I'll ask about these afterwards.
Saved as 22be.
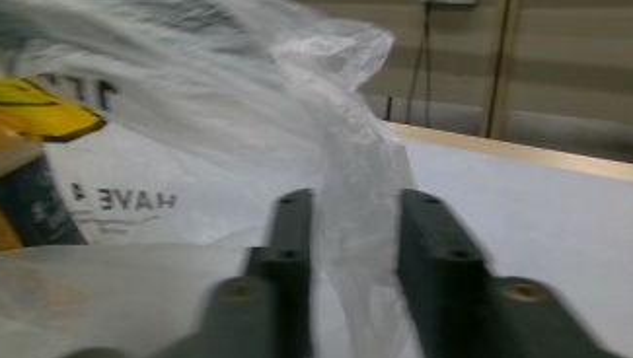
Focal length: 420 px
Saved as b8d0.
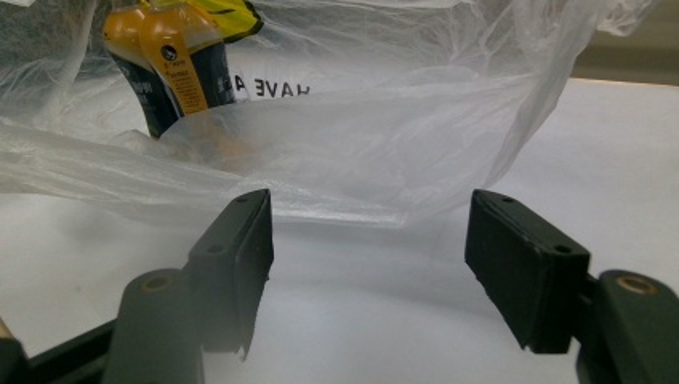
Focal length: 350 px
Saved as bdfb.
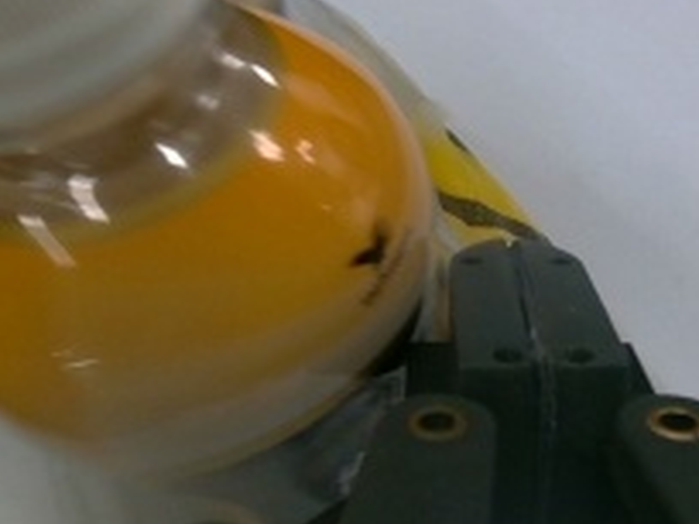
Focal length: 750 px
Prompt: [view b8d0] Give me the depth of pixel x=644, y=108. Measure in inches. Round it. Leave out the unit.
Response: 13

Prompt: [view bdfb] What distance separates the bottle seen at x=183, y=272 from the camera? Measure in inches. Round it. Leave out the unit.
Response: 3

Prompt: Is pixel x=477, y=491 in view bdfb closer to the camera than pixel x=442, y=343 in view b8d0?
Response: yes

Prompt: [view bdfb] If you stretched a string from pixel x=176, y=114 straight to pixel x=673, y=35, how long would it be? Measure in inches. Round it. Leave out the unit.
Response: 10

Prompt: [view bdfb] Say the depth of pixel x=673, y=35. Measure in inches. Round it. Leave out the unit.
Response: 10

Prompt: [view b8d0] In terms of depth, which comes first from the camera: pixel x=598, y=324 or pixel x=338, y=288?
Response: pixel x=598, y=324

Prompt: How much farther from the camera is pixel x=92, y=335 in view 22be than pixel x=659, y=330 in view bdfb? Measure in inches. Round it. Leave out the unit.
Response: 2

